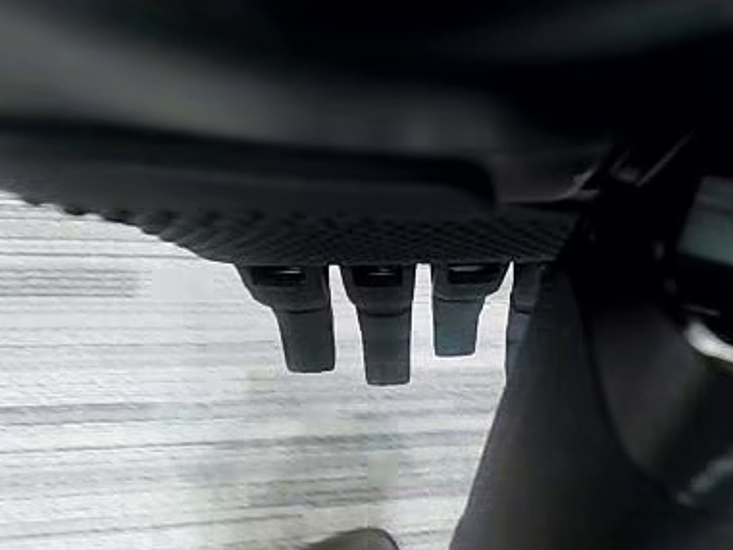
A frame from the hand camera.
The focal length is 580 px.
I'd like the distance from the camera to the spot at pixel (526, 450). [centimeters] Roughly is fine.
7 centimeters.
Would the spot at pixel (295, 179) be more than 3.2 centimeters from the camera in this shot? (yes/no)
Yes.
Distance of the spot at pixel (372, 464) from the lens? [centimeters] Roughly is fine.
56 centimeters.
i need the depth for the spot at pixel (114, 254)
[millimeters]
605 millimeters.
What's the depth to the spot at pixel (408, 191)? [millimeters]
65 millimeters.
